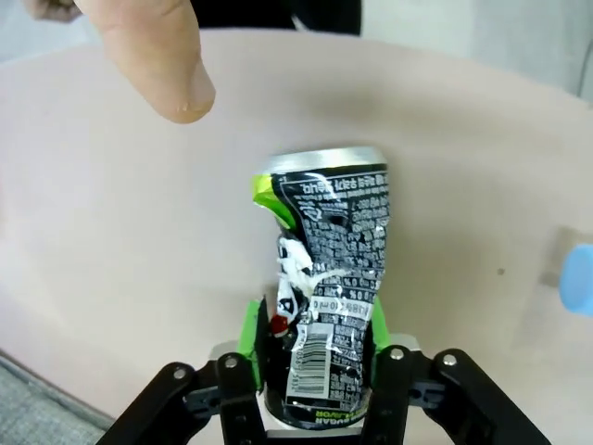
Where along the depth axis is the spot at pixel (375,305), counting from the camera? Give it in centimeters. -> It's roughly 12.5 centimeters from the lens.
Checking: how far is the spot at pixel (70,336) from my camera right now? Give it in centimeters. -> Somewhere near 20.4 centimeters.
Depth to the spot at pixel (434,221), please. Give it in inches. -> It's about 5.7 inches away.
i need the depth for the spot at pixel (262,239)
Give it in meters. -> The depth is 0.161 meters.
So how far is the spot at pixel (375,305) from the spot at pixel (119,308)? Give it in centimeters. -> I get 15.4 centimeters.
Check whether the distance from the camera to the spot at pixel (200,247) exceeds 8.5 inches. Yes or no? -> no
